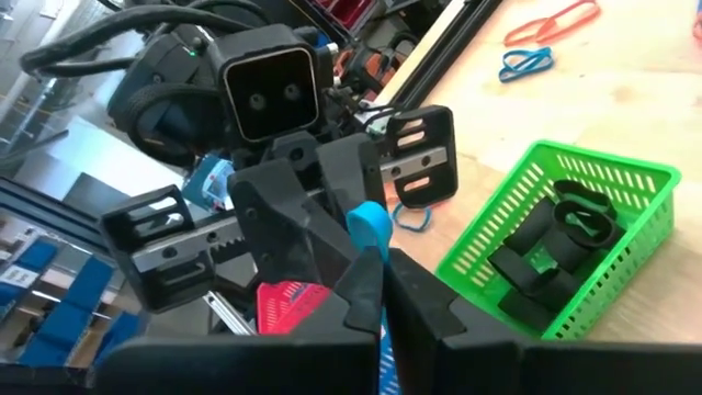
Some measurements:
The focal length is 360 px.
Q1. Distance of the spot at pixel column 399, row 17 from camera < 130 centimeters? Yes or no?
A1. No

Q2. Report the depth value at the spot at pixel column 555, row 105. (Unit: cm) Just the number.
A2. 38.8

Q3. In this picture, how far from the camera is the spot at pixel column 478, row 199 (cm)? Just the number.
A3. 40.0

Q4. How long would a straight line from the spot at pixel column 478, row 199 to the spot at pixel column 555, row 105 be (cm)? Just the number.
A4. 13.2

